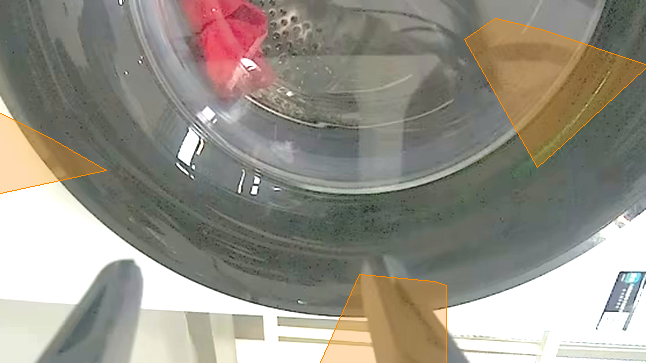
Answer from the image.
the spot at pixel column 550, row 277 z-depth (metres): 0.447
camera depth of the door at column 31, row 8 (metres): 0.358
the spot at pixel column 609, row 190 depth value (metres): 0.394
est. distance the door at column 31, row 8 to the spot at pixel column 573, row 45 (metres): 0.353
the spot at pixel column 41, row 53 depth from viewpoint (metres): 0.367
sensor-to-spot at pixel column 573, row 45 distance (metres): 0.396
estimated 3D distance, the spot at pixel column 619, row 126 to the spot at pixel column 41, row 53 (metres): 0.379
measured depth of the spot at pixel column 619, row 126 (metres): 0.388
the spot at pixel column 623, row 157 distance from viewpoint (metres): 0.390
